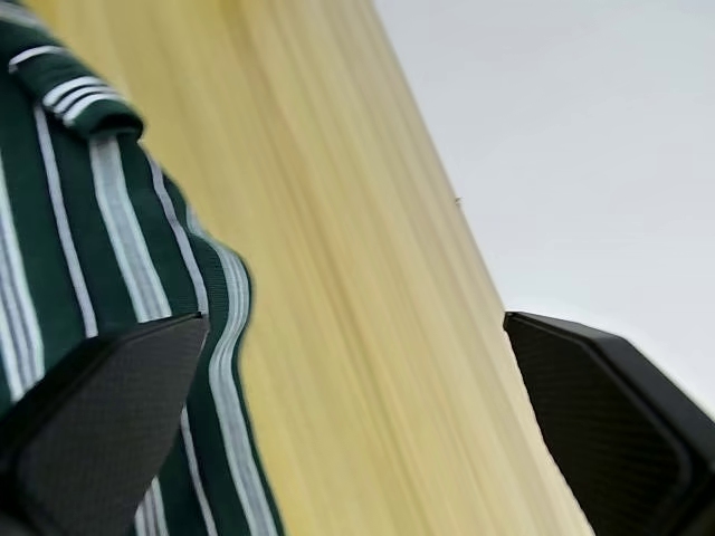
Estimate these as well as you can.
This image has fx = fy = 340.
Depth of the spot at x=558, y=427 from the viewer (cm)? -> 7.5 cm
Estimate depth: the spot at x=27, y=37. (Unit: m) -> 0.134 m
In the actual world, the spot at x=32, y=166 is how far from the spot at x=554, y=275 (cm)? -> 65.1 cm
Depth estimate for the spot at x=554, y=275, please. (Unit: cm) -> 58.5 cm
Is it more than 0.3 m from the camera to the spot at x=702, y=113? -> yes
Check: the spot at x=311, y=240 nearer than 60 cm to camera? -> yes
